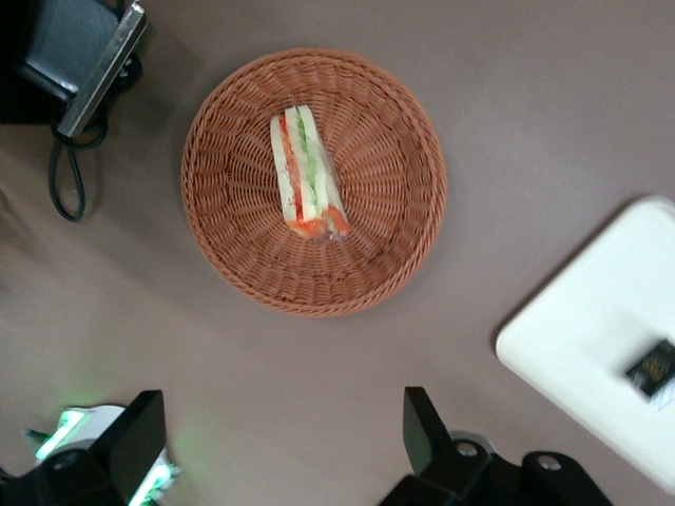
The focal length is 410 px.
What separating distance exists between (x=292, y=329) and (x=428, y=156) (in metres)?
0.293

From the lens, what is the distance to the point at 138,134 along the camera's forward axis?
1.649 ft

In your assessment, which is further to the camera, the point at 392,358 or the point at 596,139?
the point at 392,358

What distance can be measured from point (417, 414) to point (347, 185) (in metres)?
0.378

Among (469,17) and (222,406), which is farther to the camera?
(222,406)

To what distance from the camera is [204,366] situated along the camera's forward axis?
0.595m

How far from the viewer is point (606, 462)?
57.8 cm

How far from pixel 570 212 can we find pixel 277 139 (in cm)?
35.0

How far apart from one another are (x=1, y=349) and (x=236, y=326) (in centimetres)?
37.5

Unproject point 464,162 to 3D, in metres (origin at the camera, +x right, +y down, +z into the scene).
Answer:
(0.145, -0.112, 0.477)

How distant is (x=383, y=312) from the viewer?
54.3 centimetres

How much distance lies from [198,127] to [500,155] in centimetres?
34.1

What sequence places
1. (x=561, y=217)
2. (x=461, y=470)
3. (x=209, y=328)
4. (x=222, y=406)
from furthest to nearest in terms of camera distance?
(x=222, y=406)
(x=209, y=328)
(x=561, y=217)
(x=461, y=470)

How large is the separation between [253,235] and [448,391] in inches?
13.46

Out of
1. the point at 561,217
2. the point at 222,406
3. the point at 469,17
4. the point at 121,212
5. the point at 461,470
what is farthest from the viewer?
the point at 222,406

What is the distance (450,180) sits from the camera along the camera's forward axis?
484mm

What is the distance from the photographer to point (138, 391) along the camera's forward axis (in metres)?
0.619

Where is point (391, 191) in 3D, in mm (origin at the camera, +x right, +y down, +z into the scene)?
(60, -79, 481)

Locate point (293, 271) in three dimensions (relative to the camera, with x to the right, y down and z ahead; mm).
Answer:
(-59, 17, 522)

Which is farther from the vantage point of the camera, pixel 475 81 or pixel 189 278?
pixel 189 278

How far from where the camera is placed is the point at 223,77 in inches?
18.66

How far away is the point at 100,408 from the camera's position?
0.617 meters

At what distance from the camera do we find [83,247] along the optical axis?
55.5 cm
